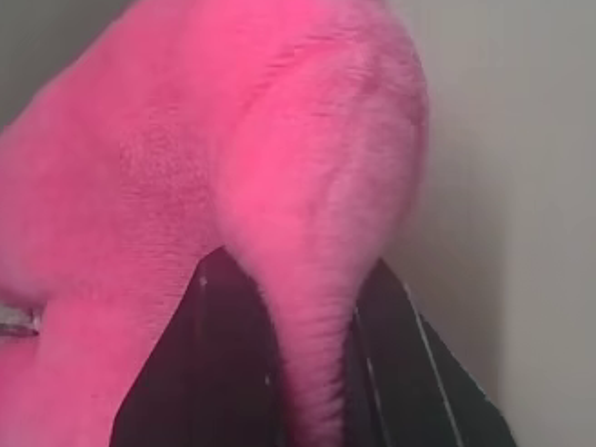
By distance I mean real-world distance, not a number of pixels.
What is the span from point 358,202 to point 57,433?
0.202 ft

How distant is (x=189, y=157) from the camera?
3.79 inches

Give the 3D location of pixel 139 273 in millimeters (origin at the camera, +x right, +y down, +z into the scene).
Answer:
(-24, 7, 105)

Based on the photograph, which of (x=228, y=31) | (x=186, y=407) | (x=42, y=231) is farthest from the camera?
(x=42, y=231)

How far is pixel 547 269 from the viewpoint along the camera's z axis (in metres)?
0.131

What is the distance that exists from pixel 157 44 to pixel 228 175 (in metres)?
0.035

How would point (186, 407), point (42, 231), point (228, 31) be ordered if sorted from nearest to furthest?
point (186, 407) < point (228, 31) < point (42, 231)

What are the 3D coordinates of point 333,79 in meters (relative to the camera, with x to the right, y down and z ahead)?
(0.004, -0.015, 0.074)

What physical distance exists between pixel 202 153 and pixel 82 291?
36 millimetres

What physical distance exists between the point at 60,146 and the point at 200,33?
0.042m

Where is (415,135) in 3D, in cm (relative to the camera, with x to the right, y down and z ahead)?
(1.2, -0.9, 7.8)

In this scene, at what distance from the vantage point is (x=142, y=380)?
6.3 cm

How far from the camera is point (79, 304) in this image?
0.369ft

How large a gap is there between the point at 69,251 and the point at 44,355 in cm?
1.7

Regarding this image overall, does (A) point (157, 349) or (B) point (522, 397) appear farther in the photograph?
(B) point (522, 397)

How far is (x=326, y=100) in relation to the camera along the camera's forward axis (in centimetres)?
7.3

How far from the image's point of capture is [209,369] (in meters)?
0.062

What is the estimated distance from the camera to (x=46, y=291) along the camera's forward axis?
119 mm

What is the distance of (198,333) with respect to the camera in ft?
0.209

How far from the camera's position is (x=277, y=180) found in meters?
0.071

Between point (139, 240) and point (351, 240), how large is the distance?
0.154 ft

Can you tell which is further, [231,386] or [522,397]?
[522,397]

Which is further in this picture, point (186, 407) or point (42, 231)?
point (42, 231)
